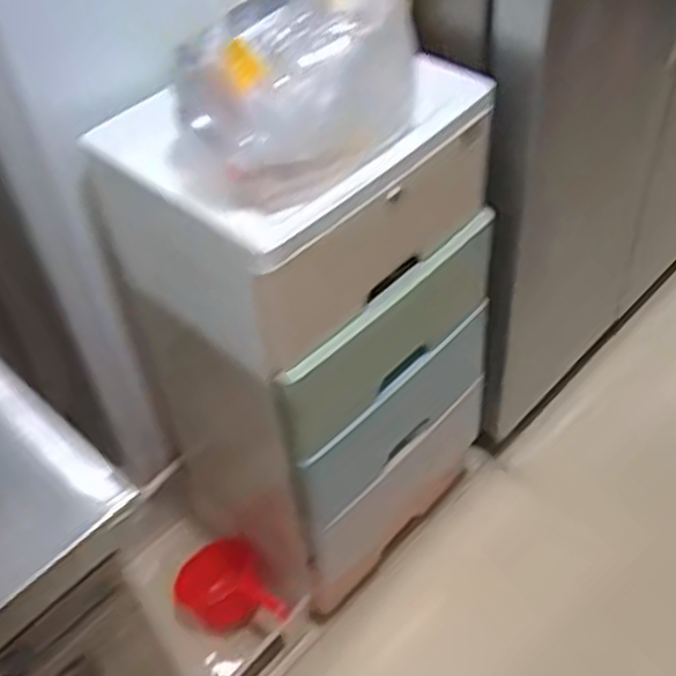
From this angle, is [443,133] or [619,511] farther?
[619,511]

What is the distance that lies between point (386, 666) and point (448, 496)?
0.336 meters

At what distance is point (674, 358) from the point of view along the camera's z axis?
6.092 feet

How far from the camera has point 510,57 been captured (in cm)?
102.1

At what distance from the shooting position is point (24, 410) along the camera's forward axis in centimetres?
73.7

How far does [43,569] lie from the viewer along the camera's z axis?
632 millimetres

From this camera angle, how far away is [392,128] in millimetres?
899

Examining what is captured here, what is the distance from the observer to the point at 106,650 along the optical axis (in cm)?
77.8

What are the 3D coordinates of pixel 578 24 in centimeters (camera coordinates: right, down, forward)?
(29.5, -38.4, 103.1)

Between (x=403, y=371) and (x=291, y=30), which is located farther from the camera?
(x=403, y=371)

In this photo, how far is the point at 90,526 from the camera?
2.154 ft

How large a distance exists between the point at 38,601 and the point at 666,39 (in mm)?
1115

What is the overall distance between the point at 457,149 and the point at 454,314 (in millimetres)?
258

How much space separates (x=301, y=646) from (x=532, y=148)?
0.866 meters

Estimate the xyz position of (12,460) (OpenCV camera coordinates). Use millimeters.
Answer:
(-277, 104, 718)

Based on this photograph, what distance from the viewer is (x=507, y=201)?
1.119 m

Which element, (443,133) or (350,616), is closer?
(443,133)

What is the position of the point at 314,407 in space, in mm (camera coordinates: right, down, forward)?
(-28, 82, 1012)

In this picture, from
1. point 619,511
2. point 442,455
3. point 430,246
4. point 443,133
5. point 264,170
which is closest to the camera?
point 264,170

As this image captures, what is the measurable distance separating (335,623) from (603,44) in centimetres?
98.8

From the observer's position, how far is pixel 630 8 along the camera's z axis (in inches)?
43.34

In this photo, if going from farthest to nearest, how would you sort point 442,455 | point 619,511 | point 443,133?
point 619,511 > point 442,455 > point 443,133

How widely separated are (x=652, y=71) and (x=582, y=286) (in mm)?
418
